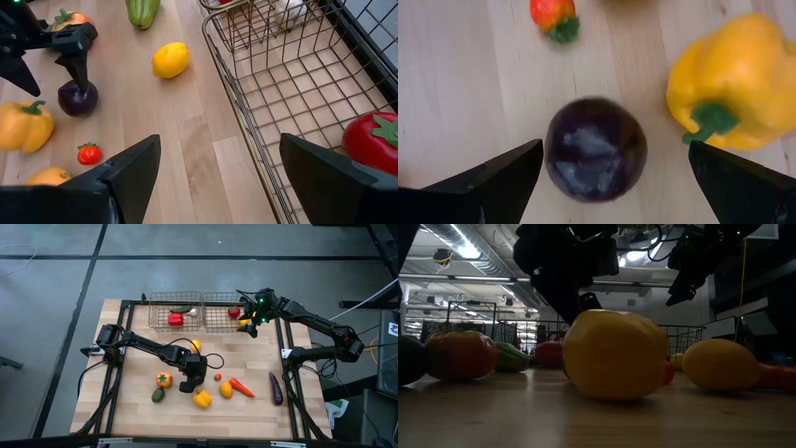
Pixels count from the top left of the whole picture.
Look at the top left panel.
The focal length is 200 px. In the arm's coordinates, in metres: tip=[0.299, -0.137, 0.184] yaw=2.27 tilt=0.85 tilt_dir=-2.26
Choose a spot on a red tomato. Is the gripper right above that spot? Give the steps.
Red tomato: at (373, 143)
Going straight down, the gripper lands at: (235, 188)
Offset right in the image ≈ 0.152 m
Offset up in the image ≈ 0.036 m
Image right, in the arm's axes = (cos(yaw), sin(yaw)) = (cos(2.27), sin(2.27)) = (-0.644, 0.765)
Image up, in the arm's axes = (-sin(yaw), cos(yaw)) = (-0.765, -0.644)
Move = offset right * image right + offset up * image up = 0.152 * (-0.644, 0.765) + 0.036 * (-0.765, -0.644) = (-0.125, 0.093) m
Goal = tip + move = (0.299, -0.137) + (-0.125, 0.093) = (0.174, -0.044) m
Length of the move = sqrt((-0.125)^2 + 0.093^2) = 0.156 m
Lined up (within 0.02 m)? 0.156 >= 0.02, so no
